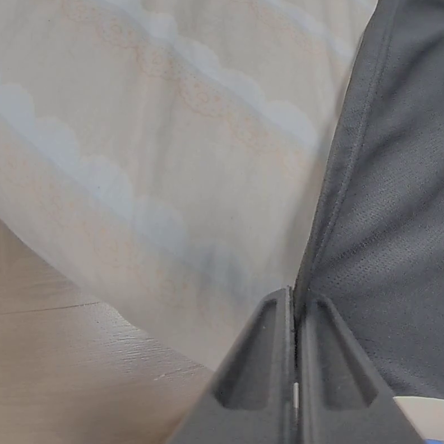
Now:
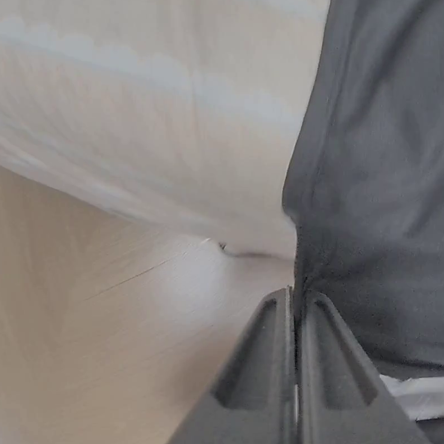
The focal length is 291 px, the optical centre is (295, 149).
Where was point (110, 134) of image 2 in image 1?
[28, 231]
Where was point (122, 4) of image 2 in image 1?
[84, 66]
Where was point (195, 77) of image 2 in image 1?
[140, 201]
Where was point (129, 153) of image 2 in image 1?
[45, 259]
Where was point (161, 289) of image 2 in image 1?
[79, 330]
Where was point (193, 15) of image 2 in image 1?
[162, 111]
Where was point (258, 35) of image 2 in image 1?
[235, 160]
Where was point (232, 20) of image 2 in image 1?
[209, 131]
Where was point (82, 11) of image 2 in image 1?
[37, 59]
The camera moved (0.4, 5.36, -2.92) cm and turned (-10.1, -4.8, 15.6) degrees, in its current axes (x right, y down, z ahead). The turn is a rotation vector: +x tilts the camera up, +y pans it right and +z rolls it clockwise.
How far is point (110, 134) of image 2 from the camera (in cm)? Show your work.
In image 1: (28, 231)
Lens distortion: too large to triangulate
Depth ≈ 14.1 cm
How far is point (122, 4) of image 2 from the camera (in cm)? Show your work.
In image 1: (84, 66)
Lens distortion: too large to triangulate
Depth ≈ 14.7 cm
